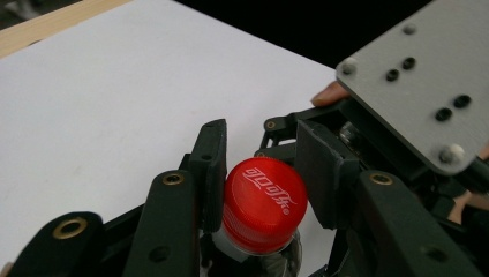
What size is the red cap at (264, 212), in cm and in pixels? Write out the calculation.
Actual size ≈ 3.8 cm
Opposite edges: (262, 254), (268, 159)
Size in pixels = √((268 - 262)² + (254 - 159)²) = 95 px
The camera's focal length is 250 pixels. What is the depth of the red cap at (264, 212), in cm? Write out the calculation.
Depth = focal length · actual size / size in pixels = 250 · 3.8 / 95 = 10.0 cm
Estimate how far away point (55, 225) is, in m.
0.058
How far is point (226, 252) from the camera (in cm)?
11.1
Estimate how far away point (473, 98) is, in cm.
8.3
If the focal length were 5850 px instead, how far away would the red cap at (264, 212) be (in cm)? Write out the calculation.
Depth = focal length · actual size / size in pixels = 5850 · 3.8 / 95 = 234.0 cm
